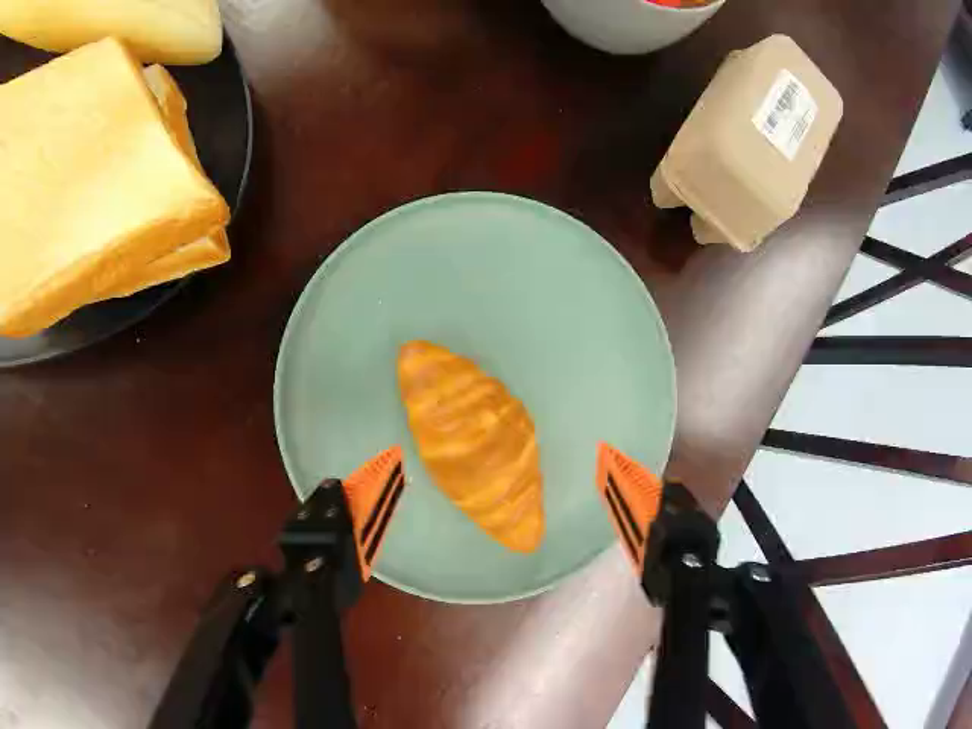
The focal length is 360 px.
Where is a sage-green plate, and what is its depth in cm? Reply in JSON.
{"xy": [343, 327], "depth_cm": 21.1}
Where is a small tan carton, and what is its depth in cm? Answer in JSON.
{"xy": [754, 145], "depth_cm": 22.6}
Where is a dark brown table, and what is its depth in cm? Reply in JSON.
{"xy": [138, 457], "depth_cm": 19.3}
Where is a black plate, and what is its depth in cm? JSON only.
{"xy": [239, 138], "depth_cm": 20.0}
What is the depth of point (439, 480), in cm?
20.2
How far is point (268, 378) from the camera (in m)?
0.210
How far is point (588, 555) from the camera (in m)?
0.238
